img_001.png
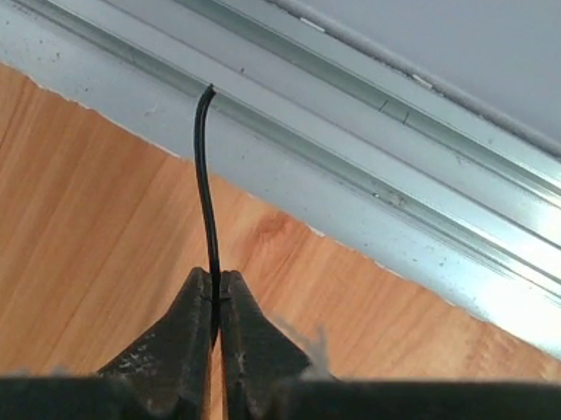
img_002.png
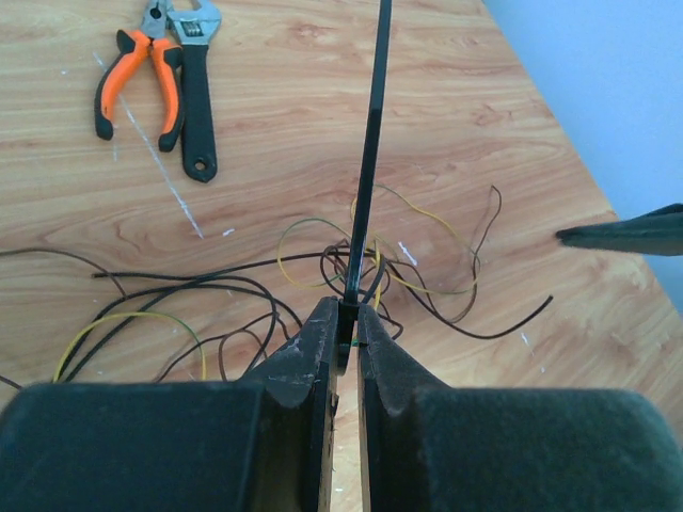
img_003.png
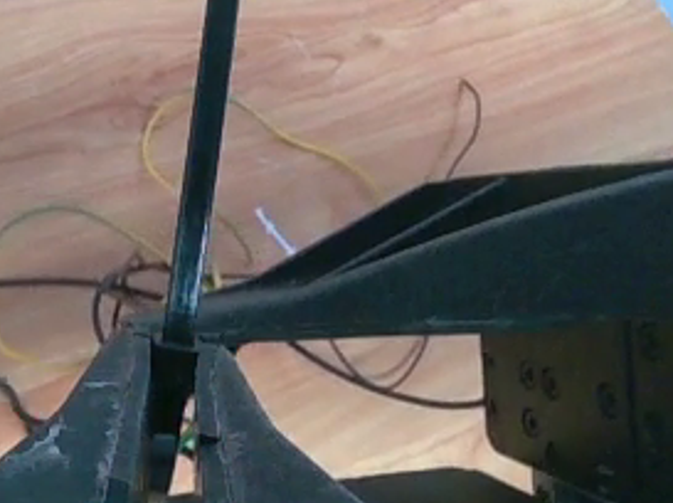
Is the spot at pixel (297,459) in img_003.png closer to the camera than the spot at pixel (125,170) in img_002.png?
yes
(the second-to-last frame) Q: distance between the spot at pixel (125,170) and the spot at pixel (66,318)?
4.3 inches
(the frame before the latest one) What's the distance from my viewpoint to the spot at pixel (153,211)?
11.2 inches
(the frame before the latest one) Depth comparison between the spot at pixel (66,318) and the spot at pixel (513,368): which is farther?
the spot at pixel (513,368)
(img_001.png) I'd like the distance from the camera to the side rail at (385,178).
8.5 inches
